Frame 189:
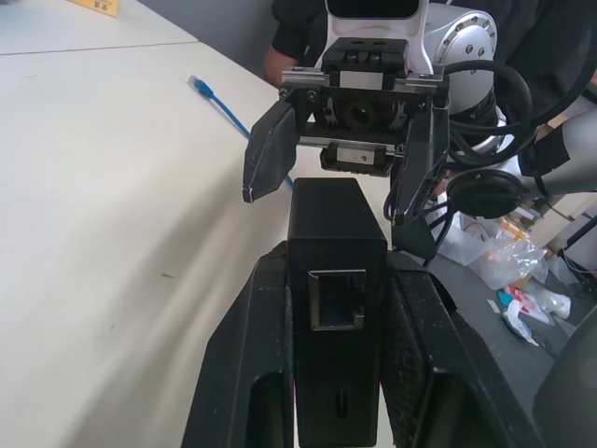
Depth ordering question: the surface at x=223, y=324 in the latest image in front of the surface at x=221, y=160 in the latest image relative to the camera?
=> yes
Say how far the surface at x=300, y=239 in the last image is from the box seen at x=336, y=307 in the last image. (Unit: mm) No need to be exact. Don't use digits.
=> sixteen millimetres
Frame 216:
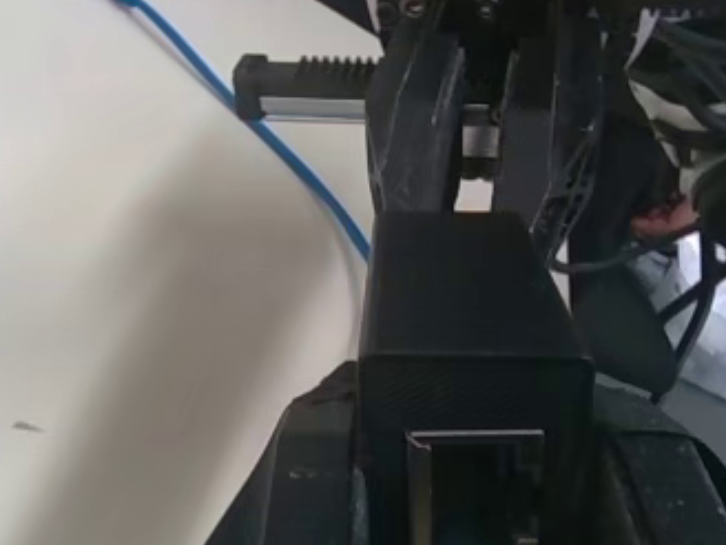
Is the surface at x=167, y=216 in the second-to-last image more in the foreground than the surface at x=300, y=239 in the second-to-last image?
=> no
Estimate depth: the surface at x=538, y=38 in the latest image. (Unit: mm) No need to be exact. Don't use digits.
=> one hundred seventy-one millimetres
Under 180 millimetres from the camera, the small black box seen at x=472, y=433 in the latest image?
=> yes
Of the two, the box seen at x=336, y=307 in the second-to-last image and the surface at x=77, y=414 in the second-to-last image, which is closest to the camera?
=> the box seen at x=336, y=307 in the second-to-last image
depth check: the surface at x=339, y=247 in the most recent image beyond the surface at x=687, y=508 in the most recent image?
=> yes
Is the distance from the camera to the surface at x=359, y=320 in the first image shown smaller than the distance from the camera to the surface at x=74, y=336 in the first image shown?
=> yes
